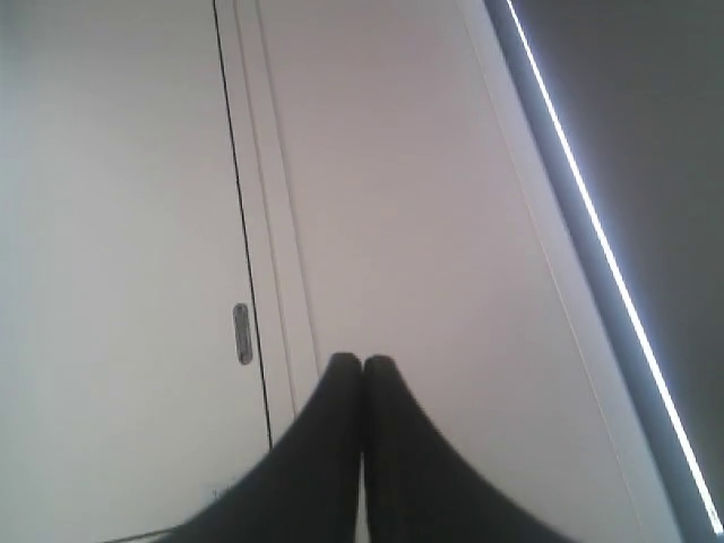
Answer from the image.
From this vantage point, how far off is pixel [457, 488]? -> 7.0 cm
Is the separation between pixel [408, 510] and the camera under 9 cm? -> yes
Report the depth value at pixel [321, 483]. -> 7.1 cm
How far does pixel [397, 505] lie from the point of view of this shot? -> 6.8 cm
